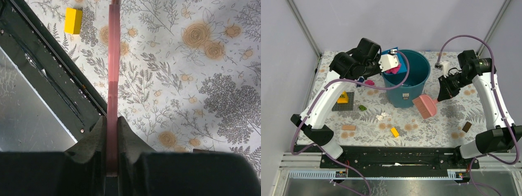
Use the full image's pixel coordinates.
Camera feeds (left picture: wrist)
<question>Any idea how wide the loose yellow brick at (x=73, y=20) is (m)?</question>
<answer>0.034 m</answer>
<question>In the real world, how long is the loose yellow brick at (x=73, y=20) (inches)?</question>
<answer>2.0 in</answer>
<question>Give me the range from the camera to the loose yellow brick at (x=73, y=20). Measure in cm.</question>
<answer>37.7 cm</answer>
